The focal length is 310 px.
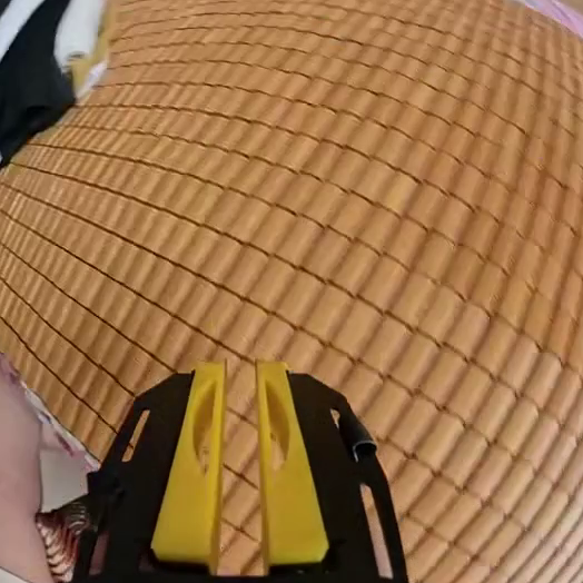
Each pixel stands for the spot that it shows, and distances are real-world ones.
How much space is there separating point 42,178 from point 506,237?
50.7 centimetres

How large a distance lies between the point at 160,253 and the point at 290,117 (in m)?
0.17

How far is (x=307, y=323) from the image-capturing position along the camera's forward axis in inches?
8.49

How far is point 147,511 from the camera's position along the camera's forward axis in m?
0.05

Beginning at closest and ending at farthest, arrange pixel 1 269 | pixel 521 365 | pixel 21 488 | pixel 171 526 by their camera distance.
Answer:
pixel 171 526 → pixel 521 365 → pixel 21 488 → pixel 1 269

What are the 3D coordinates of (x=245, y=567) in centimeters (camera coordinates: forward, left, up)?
(16.5, 2.7, -19.9)

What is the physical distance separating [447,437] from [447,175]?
196 millimetres

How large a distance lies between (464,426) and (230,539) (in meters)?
0.18

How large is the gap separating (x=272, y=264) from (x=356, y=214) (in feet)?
0.24

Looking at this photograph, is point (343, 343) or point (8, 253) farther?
point (8, 253)

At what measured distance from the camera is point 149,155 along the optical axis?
0.931 ft

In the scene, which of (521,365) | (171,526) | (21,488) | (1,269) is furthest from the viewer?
(1,269)

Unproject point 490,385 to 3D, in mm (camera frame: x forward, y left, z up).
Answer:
(185, -138, -56)

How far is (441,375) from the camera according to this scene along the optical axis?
0.19 m

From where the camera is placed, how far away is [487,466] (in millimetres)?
169

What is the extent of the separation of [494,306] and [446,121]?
6.53 inches

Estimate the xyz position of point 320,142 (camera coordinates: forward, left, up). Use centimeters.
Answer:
(25.6, -2.7, 12.7)

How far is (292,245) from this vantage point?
23.3 cm

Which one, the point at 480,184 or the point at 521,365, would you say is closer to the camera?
the point at 521,365

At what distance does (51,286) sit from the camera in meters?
0.27

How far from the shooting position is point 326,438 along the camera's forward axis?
0.08m

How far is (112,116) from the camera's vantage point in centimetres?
32.2

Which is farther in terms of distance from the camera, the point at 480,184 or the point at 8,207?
the point at 8,207
